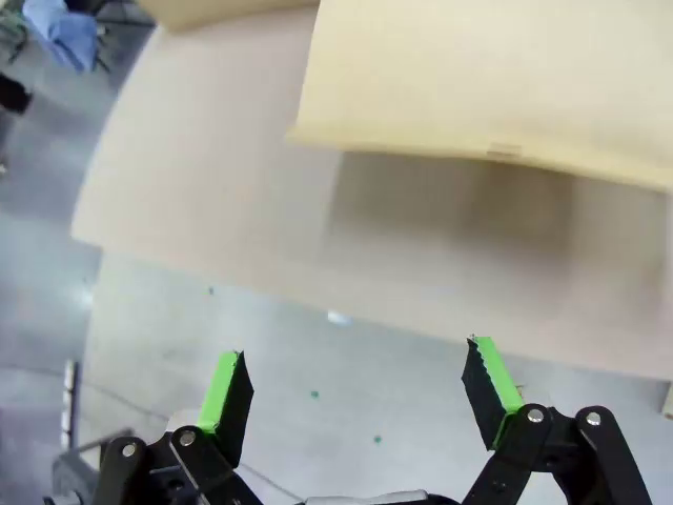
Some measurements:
Is the surface at (425, 118) farther from the camera than the surface at (34, 452), or is it the other way around?
Answer:
The surface at (34, 452).
How far back from the lens is the surface at (616, 342)?
Answer:
8.0 inches.
From the viewpoint of this shot, is the surface at (252, 82) under 23 inches away? Answer yes or no.
Answer:
Yes.
The surface at (519, 299) vs the surface at (634, 84): how much deeper into the scene is the first?
Answer:
3.8 inches.
Distance of the surface at (364, 306) from the lens?
Answer:
10.3 inches.
